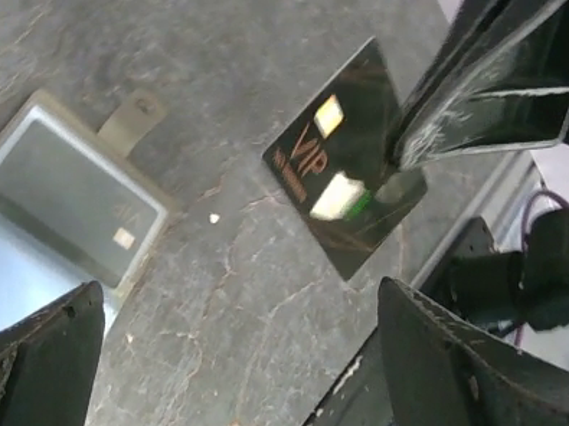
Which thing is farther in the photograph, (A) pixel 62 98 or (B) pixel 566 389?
(A) pixel 62 98

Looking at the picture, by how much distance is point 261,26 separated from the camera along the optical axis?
0.445 metres

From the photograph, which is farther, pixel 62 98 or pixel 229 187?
pixel 229 187

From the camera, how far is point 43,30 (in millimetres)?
312

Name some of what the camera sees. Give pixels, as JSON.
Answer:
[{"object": "black card", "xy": [343, 157]}]

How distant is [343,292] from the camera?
0.442 meters

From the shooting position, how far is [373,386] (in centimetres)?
43.8

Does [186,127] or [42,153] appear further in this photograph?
[186,127]

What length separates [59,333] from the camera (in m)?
0.110

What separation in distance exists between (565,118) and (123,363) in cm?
24.3

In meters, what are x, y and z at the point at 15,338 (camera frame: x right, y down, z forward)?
(-0.048, 0.022, 0.096)

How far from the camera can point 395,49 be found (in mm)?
586

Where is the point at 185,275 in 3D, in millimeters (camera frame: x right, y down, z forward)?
(-61, 38, 342)

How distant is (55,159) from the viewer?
0.950 ft

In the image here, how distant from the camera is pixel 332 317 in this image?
16.76 inches

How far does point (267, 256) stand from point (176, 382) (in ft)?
0.364

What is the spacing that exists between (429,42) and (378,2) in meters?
0.091

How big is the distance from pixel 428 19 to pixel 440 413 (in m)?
0.622
